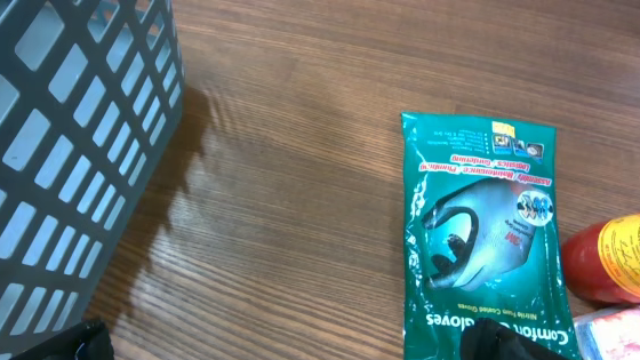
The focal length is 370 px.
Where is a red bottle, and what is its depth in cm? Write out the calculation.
Pixel: (609, 252)
Edges: (609, 222), (609, 302)
Size in pixels = 302 - 222 = 80 px
Real size ~ 6.1 cm
Distance from the camera = focal length * real size / size in pixels = 370 * 6.1 / 80 = 28.2 cm
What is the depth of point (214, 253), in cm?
31.1
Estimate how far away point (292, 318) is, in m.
0.295
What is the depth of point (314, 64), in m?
0.375
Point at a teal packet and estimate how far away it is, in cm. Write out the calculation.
Pixel: (482, 255)
Edges: (406, 262), (559, 258)
Size in pixels = sqrt((559 - 406)**2 + (262 - 258)**2) = 153 px
Real size ~ 12.4 cm
Distance from the camera = focal length * real size / size in pixels = 370 * 12.4 / 153 = 30.0 cm
